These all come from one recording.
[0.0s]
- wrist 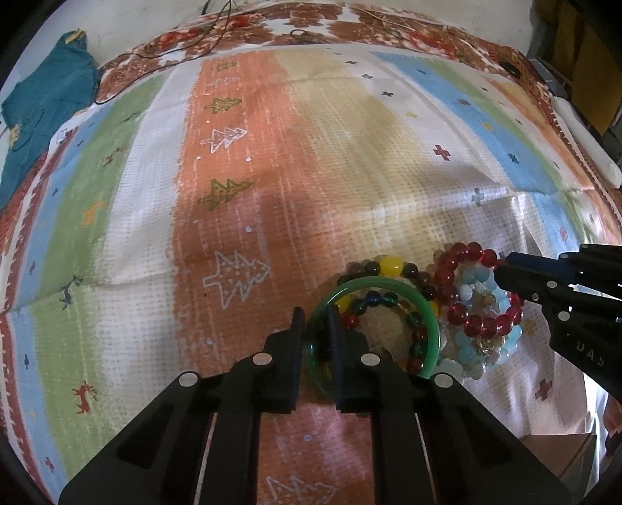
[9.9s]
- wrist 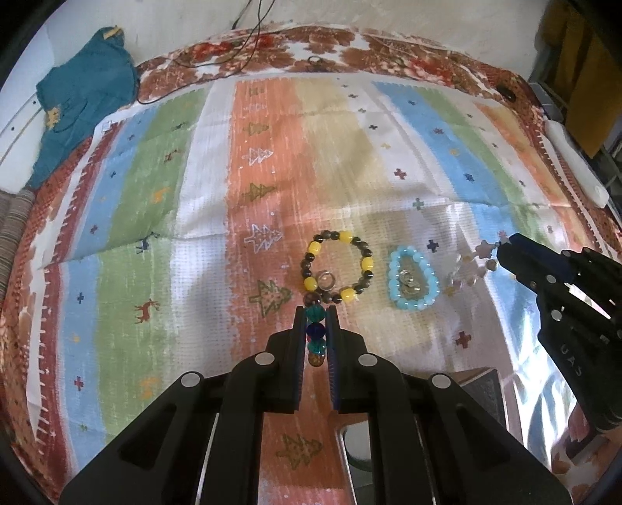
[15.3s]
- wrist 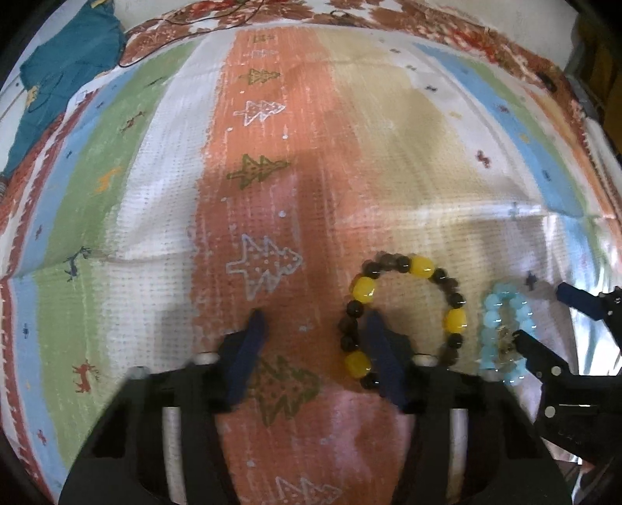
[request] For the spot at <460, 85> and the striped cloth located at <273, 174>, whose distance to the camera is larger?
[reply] The spot at <460, 85>.
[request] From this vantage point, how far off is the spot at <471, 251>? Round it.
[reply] 13 cm.
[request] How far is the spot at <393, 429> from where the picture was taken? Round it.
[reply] 10 cm.
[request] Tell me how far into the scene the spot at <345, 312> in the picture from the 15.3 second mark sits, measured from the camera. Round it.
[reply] 12 cm.
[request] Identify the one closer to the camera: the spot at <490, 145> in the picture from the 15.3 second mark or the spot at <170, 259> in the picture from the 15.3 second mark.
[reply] The spot at <170, 259> in the picture from the 15.3 second mark.
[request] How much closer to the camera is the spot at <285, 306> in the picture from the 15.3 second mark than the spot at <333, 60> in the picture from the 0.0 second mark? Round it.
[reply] 16 cm.
